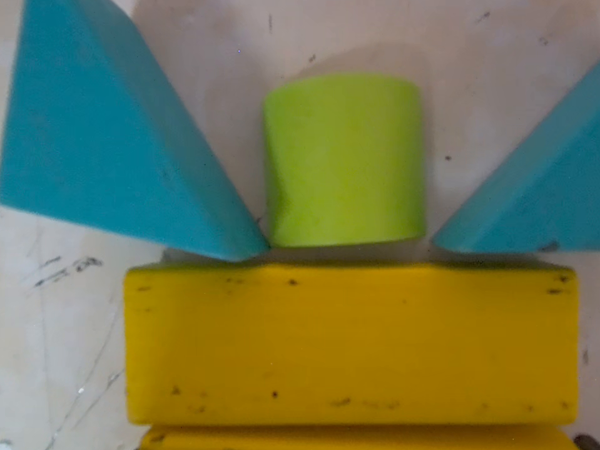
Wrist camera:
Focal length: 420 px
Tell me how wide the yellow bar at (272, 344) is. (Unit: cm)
3 cm or so.
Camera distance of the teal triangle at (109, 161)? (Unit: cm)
7 cm from the camera.
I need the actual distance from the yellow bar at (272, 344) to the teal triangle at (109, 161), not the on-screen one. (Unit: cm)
4 cm or so.
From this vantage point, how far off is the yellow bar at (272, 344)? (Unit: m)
I'd say 0.08 m.
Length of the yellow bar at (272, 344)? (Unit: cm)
9 cm, roughly.
